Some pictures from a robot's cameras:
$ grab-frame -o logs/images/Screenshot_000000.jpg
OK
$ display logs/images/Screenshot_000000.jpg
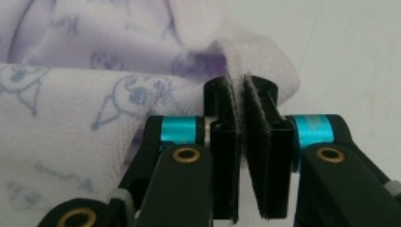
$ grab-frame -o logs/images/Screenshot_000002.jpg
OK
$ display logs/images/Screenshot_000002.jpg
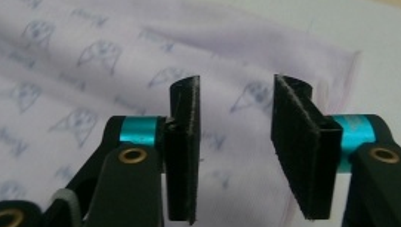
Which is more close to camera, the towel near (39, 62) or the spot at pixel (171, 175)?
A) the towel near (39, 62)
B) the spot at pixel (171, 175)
B

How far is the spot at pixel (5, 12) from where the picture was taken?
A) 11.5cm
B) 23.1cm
B

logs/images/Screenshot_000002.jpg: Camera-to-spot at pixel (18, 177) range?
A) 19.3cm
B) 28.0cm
A

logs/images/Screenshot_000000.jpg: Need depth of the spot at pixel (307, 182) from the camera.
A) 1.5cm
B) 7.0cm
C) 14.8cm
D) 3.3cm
B

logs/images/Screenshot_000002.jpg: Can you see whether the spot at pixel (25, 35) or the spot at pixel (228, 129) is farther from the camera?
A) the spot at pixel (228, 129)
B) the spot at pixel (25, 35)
B

